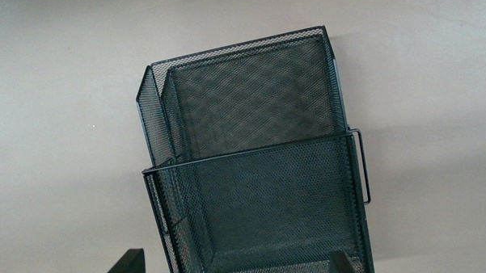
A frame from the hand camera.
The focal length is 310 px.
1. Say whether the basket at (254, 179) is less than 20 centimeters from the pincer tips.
No
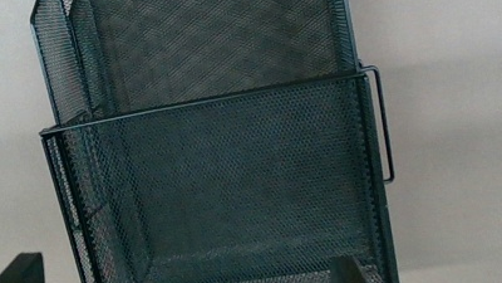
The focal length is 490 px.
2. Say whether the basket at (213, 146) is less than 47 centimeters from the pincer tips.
Yes
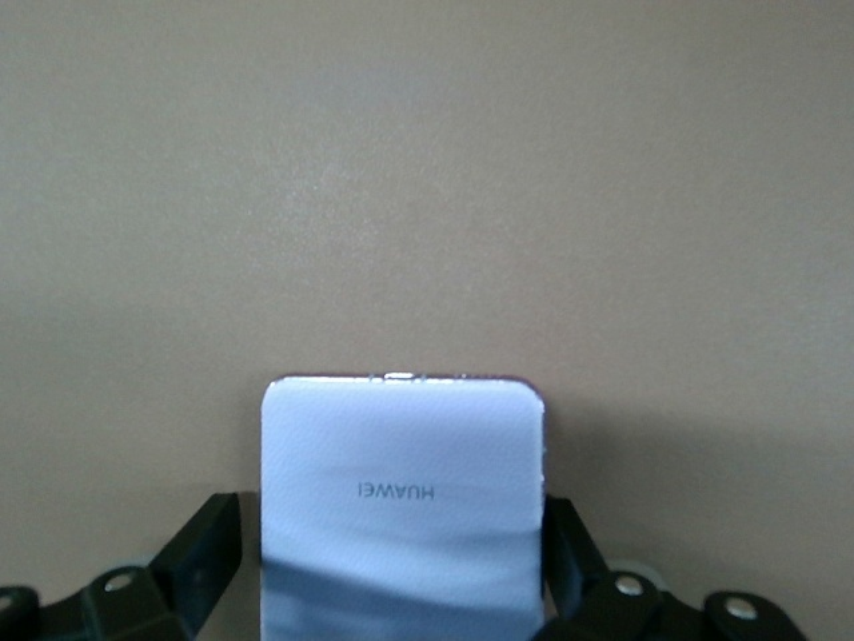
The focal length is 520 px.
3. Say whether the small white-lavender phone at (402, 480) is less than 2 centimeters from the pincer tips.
No
